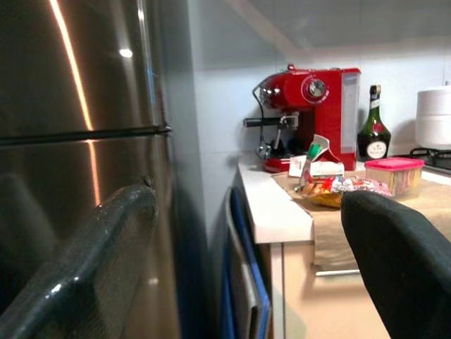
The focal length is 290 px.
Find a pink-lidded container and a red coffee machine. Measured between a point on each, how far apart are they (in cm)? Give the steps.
Pink-lidded container: at (399, 172), depth ≈ 48.1 cm
Red coffee machine: at (315, 102), depth ≈ 73.6 cm
Gap in the image plane ≈ 18.9 cm
Depth gap = 73.6 − 48.1 = 25.5 cm
Total distance = √(gap in the image plane² + depth gap²) = √(18.9² + 25.5²) = 31.7 cm
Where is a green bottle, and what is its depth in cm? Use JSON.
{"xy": [373, 138], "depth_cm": 85.6}
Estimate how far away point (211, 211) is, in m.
1.01
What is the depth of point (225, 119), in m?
0.95
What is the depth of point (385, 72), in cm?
91.8
